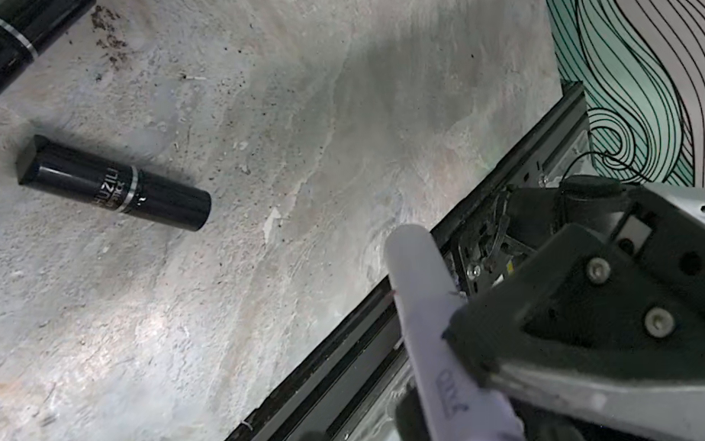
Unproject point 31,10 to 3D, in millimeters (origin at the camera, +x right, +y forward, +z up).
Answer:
(-122, 216, 78)

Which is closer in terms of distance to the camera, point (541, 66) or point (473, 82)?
point (473, 82)

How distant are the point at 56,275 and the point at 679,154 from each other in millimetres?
725

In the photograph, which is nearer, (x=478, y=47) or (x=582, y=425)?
(x=582, y=425)

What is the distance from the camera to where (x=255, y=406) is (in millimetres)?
318

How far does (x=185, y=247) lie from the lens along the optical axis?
0.28 m

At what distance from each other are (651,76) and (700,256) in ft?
2.06

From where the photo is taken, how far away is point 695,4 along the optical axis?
0.56 metres

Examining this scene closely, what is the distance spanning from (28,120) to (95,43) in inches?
1.69

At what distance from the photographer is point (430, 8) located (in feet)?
1.41

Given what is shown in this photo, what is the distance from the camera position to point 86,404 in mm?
257

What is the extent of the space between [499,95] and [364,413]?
1.056ft

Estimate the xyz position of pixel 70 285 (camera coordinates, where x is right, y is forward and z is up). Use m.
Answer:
(-0.117, 0.248, -0.024)

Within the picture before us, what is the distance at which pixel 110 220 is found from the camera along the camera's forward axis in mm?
258

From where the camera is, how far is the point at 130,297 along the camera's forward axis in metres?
0.27

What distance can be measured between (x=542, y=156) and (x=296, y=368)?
390 millimetres

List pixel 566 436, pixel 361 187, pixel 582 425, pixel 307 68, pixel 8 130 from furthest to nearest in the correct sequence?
pixel 361 187 > pixel 307 68 > pixel 8 130 > pixel 582 425 > pixel 566 436

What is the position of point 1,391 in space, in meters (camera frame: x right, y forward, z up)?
(-0.133, 0.234, -0.060)

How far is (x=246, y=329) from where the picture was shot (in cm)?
31.2

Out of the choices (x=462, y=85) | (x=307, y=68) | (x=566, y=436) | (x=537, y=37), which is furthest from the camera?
(x=537, y=37)

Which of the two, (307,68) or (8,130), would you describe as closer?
(8,130)

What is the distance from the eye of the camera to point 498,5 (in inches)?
20.38

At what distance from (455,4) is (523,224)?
20.8 cm
